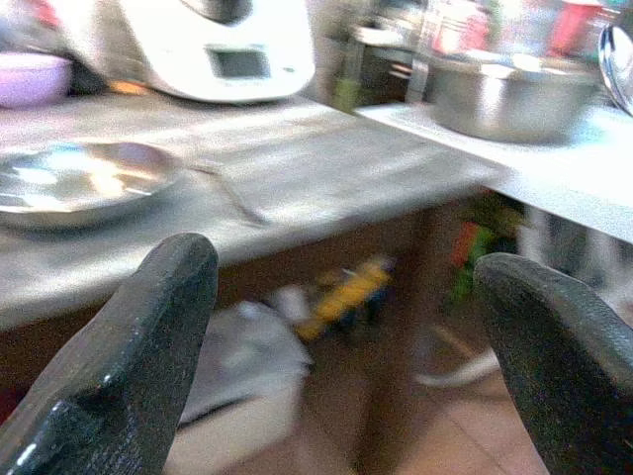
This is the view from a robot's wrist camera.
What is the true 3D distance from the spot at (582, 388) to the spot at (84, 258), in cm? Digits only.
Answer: 30.1
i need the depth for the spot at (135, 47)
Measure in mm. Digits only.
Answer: 630
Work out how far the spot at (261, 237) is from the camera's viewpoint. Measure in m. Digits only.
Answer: 0.329
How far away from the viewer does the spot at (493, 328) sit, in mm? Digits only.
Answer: 93
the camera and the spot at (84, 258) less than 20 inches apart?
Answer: Yes.
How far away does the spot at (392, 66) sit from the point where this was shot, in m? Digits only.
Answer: 0.865
